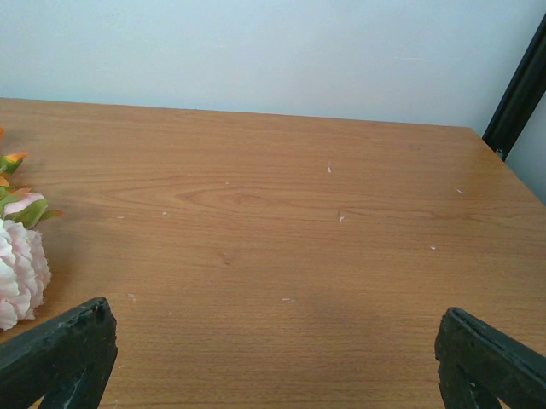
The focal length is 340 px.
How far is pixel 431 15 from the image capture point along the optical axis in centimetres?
38.1

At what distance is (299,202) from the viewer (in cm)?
30.5

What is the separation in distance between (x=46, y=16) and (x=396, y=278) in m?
0.488

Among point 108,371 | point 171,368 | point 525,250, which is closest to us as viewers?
point 108,371

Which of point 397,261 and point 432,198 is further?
point 432,198

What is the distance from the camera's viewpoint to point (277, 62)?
422 mm

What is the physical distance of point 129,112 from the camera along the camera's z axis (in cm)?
43.0

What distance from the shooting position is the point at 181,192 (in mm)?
305

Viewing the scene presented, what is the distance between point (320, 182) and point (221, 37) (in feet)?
0.742

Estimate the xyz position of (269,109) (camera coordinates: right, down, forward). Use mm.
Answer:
(-5, -129, 460)

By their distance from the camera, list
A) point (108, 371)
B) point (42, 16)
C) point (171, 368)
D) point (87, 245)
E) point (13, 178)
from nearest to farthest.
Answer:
point (108, 371) < point (171, 368) < point (87, 245) < point (13, 178) < point (42, 16)

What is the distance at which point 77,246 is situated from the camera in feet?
0.815

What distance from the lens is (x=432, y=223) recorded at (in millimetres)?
292

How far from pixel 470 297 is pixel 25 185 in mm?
380

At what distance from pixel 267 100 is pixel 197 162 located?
6.27 inches

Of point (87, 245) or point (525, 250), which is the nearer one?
point (87, 245)

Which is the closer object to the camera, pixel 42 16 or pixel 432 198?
pixel 432 198

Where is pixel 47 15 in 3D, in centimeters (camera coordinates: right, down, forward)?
(-27.4, -22.7, 40.1)

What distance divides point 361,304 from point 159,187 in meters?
0.204

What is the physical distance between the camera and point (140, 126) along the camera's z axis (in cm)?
40.2

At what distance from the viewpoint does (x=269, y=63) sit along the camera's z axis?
1.387 ft

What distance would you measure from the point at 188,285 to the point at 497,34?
0.442m

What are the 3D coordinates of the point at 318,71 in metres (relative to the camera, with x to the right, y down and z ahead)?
(0.059, -0.168, 0.425)
